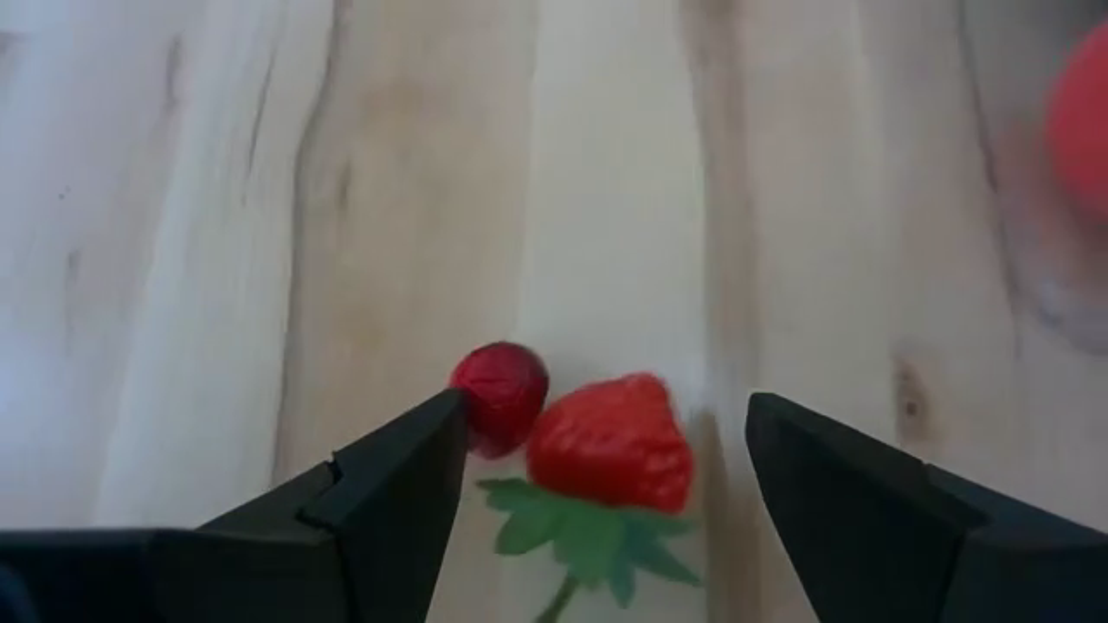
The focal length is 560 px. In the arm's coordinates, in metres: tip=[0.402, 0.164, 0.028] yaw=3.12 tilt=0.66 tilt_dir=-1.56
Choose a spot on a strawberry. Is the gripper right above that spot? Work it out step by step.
Strawberry: pixel (610, 442)
Going straight down, the gripper lands at: (610, 414)
Error right in the image ~ -0.001 m
Error up in the image ~ -0.006 m
Image right, in the arm's axes = (cos(yaw), sin(yaw)) = (cos(3.12), sin(3.12)) = (-1.000, 0.022)
Image up, in the arm's axes = (-sin(yaw), cos(yaw)) = (-0.022, -1.000)
Move = error right * image right + error up * image up = -0.001 * (-1.000, 0.022) + (-0.006) * (-0.022, -1.000) = (0.001, 0.006) m
Goal = tip + move = (0.402, 0.164) + (0.001, 0.006) = (0.403, 0.170) m
Length of the move = sqrt(0.001**2 + 0.006**2) = 0.006 m
Lined up (within 0.02 m)? 0.006 < 0.02, so yes
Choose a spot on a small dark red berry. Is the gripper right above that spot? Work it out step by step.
Small dark red berry: pixel (499, 395)
Going straight down, the gripper lands at: (610, 414)
Error right in the image ~ -0.022 m
Error up in the image ~ 0.004 m
Image right, in the arm's axes = (cos(yaw), sin(yaw)) = (cos(3.12), sin(3.12)) = (-1.000, 0.022)
Image up, in the arm's axes = (-sin(yaw), cos(yaw)) = (-0.022, -1.000)
Move = error right * image right + error up * image up = -0.022 * (-1.000, 0.022) + 0.004 * (-0.022, -1.000) = (0.022, -0.004) m
Goal = tip + move = (0.402, 0.164) + (0.022, -0.004) = (0.424, 0.160) m
Length of the move = sqrt(0.022**2 + (-0.004)**2) = 0.022 m
Lined up (within 0.02 m)? 0.022 >= 0.02, so no
